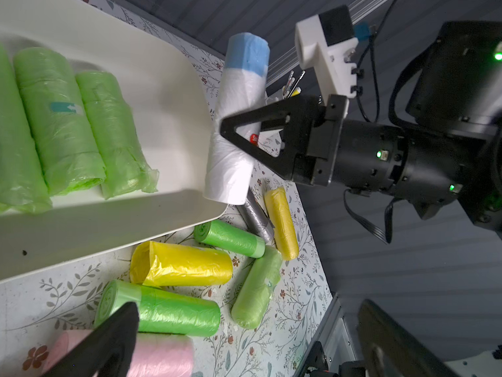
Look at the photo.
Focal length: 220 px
Input: to avoid bumping into the yellow roll at 164,264, should the gripper go left or right?
1. right
2. left
Output: 1. right
Input: The pink roll at 161,364 won't move. To reach it, does the yellow roll at 164,264 go up or down in the image?
1. down
2. up
Output: 1. down
Input: Is the pink roll at 161,364 to the left of the parallel jaws?
1. No
2. Yes
Output: 2. Yes
